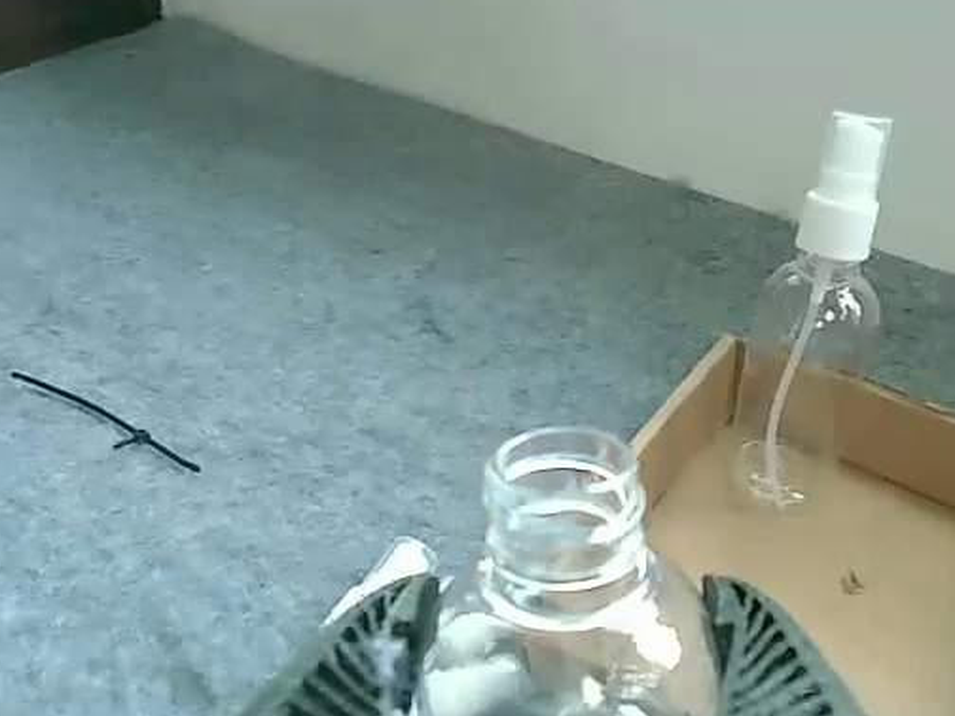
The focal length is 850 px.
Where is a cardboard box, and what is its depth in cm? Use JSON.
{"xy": [952, 571], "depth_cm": 31.1}
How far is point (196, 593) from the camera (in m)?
0.295
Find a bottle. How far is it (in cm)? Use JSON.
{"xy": [569, 680], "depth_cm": 10.0}
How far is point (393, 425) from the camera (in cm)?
35.7
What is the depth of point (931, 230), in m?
0.446
